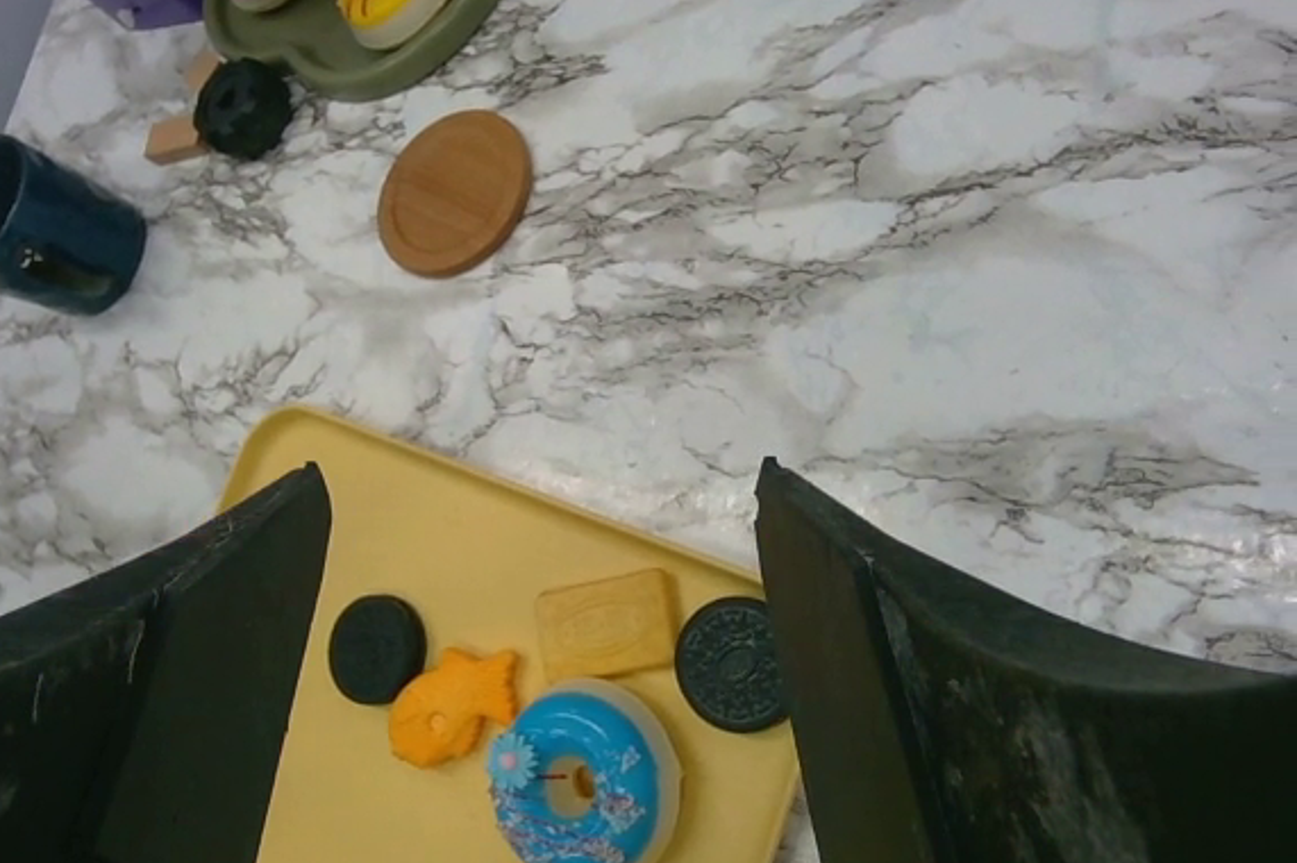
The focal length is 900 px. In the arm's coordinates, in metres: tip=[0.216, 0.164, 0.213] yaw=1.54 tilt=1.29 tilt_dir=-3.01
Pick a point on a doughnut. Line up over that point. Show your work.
Doughnut: pixel (582, 768)
Where the gripper would land: (825, 613)
Gap right in the image ≈ -0.085 m
Gap up in the image ≈ -0.051 m
Image right, in the arm's axes = (cos(yaw), sin(yaw)) = (cos(1.54), sin(1.54)) = (0.031, 1.000)
Image up, in the arm's axes = (-sin(yaw), cos(yaw)) = (-1.000, 0.031)
Move = gap right * image right + gap up * image up = -0.085 * (0.031, 1.000) + (-0.051) * (-1.000, 0.031) = (0.048, -0.087) m
New position = tip + move = (0.216, 0.164) + (0.048, -0.087) = (0.264, 0.077) m
Distance to move = sqrt(0.048^2 + (-0.087)^2) = 0.099 m
Lined up already (within 0.02 m)? 0.099 >= 0.02, so no
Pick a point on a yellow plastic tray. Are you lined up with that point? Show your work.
Yellow plastic tray: pixel (371, 834)
Where the gripper would land: (825, 613)
Gap right in the image ≈ -0.195 m
Gap up in the image ≈ -0.078 m
Image right, in the arm's axes = (cos(yaw), sin(yaw)) = (cos(1.54), sin(1.54)) = (0.031, 1.000)
Image up, in the arm's axes = (-sin(yaw), cos(yaw)) = (-1.000, 0.031)
Move = gap right * image right + gap up * image up = -0.195 * (0.031, 1.000) + (-0.078) * (-1.000, 0.031) = (0.072, -0.197) m
New position = tip + move = (0.216, 0.164) + (0.072, -0.197) = (0.288, -0.033) m
Distance to move = sqrt(0.072^2 + (-0.197)^2) = 0.210 m
Lined up (within 0.02 m)? 0.210 >= 0.02, so no
